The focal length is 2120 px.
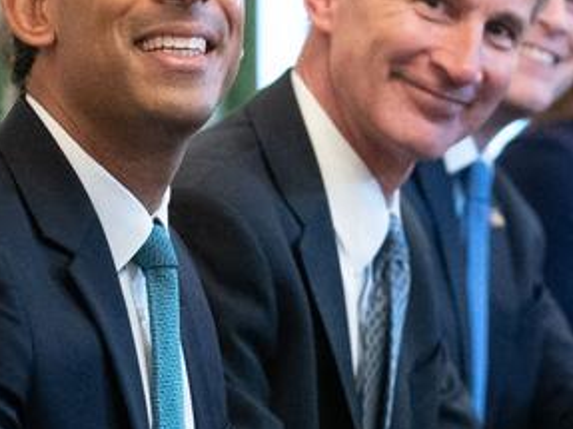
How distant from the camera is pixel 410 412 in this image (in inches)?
107

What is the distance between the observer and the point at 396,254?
8.92ft

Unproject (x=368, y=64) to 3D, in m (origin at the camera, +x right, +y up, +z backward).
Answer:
(0.11, 0.20, -2.80)

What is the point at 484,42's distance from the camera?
9.34 feet

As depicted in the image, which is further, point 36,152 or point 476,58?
point 476,58

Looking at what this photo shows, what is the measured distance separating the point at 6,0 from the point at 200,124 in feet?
0.80

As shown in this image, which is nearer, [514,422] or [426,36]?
[426,36]

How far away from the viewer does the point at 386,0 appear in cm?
282

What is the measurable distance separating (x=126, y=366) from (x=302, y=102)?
30.4 inches

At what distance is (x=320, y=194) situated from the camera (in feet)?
8.63

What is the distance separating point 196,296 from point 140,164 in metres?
0.19

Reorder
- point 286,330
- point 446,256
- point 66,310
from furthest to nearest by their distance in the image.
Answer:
1. point 446,256
2. point 286,330
3. point 66,310

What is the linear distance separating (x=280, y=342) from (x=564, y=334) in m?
1.03

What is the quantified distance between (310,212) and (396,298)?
0.62 ft

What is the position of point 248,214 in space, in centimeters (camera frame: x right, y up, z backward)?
(-4, 0, -250)

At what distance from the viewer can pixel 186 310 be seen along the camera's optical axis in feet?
7.26

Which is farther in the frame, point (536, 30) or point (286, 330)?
point (536, 30)

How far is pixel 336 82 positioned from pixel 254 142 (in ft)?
0.66

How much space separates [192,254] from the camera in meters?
2.47

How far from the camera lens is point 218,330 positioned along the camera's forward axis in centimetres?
241

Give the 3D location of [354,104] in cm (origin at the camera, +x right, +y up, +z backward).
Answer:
(9, 14, -276)

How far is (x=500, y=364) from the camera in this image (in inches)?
127

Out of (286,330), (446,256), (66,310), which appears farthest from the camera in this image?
(446,256)
